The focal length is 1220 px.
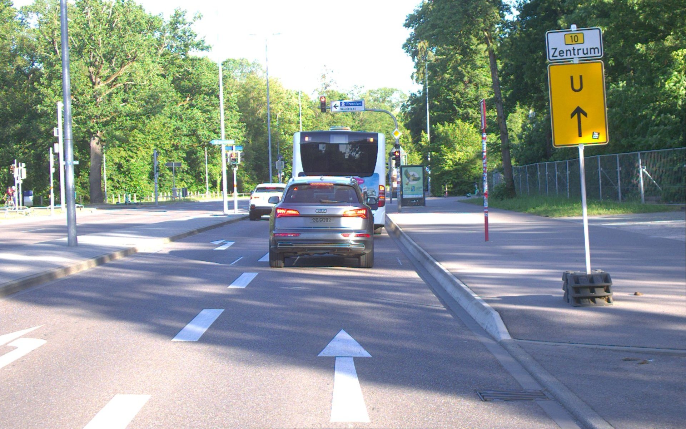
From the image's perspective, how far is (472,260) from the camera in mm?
20803

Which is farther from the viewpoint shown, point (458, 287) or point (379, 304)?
point (458, 287)

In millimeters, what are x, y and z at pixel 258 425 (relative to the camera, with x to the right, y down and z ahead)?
(-525, 1368, 7819)

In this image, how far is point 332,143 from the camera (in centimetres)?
3272

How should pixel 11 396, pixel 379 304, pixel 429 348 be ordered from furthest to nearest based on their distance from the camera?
pixel 379 304 → pixel 429 348 → pixel 11 396

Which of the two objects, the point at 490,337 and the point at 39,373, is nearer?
the point at 39,373

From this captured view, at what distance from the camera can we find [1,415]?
797 cm

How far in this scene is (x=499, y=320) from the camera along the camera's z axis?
41.6 feet

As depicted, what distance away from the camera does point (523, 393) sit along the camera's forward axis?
9226 mm

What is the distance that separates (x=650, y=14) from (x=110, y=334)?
36.1m

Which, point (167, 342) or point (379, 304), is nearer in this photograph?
point (167, 342)

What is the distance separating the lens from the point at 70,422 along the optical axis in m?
7.92

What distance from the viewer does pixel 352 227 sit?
69.4 feet

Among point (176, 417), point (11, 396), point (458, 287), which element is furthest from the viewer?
point (458, 287)

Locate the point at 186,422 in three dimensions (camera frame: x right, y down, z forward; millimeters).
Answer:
(-986, 1346, 7824)

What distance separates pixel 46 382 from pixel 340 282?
948cm

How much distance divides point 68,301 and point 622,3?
1299 inches

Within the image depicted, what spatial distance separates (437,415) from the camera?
817cm

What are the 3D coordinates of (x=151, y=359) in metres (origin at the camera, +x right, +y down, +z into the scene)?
(-1.63, 1.28, 10.52)

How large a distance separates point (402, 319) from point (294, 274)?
6.42m

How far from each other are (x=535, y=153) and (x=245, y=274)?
58541 millimetres

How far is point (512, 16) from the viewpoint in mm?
62685

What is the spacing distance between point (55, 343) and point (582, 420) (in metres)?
5.54
